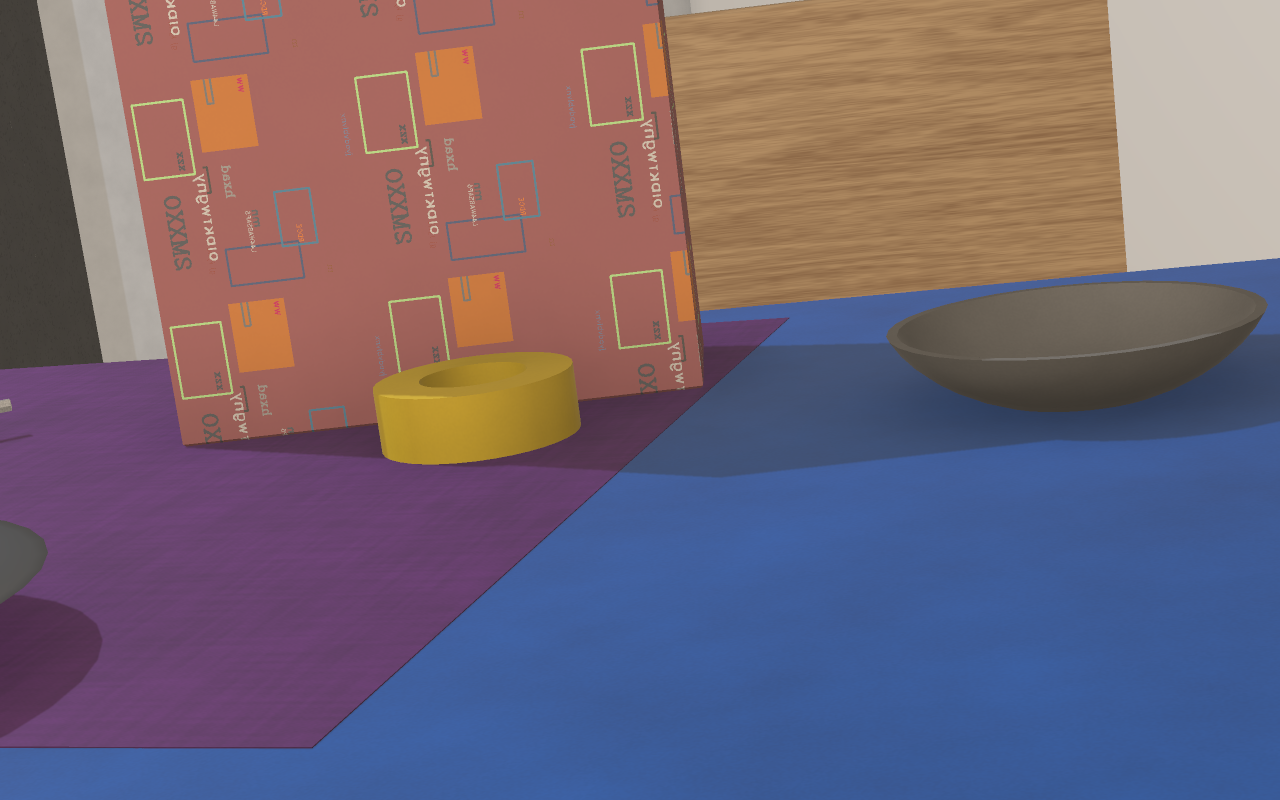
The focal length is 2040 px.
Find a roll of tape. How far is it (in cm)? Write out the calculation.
Position in the image: (477, 411)
Opposite edges: (378, 422), (576, 394)
Span in pixels = √((576 − 378)² + (422 − 394)²) = 200 px
Physical span ≈ 5.7 cm
Depth = focal length × physical span ÷ span in pixels = 2040 × 5.7 ÷ 200 = 58.1 cm
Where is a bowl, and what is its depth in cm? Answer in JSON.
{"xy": [1078, 332], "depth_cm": 60.3}
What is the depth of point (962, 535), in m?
0.451
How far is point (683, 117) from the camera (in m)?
2.194
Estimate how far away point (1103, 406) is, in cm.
54.1
